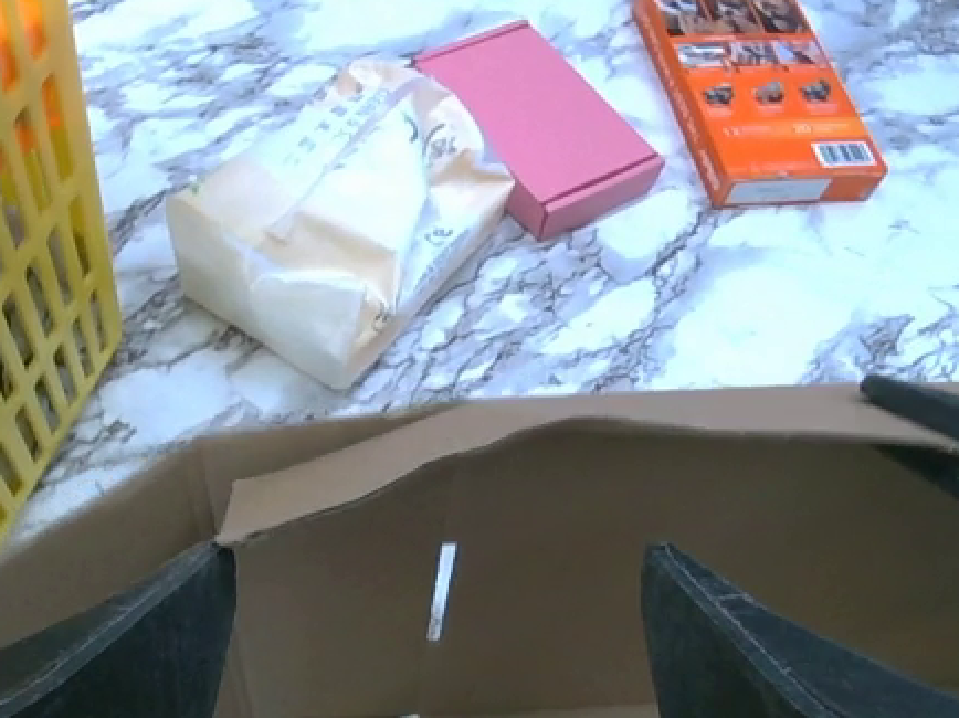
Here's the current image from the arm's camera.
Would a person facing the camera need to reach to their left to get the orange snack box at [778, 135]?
yes
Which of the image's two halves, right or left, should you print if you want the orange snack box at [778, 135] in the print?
right
